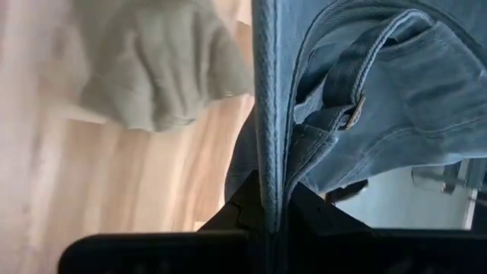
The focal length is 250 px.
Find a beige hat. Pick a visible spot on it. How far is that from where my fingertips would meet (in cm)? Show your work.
Where the fingertips would meet: pixel (272, 179), depth ≈ 10.9 cm
Beige hat: pixel (170, 68), depth ≈ 25.6 cm
Ahead = object depth - fingertip depth = 25.6 - 10.9 = 14.7 cm
Right of the fingertips ≈ -9.1 cm
Down from the fingertips ≈ -9.0 cm
Distance = √(ahead² + right² + down²) = √(14.7² + (-9.1)² + (-9.0)²) = 19.5 cm
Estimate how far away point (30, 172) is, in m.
0.237
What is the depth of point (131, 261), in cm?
3.6
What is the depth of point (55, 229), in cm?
25.5
